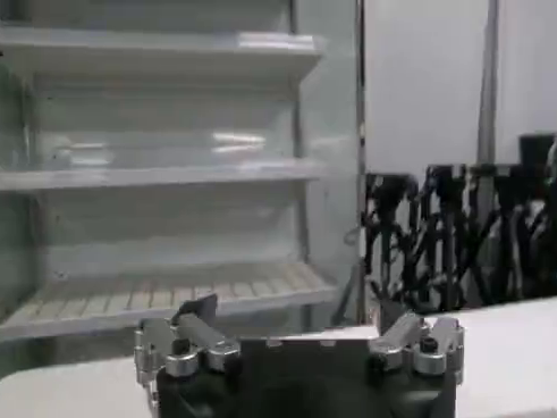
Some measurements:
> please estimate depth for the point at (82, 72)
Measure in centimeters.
115 cm
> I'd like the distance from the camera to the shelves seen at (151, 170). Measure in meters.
0.92 m
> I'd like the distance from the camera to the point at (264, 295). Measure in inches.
41 in
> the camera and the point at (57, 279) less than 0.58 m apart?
no
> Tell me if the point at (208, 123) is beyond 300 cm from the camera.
no
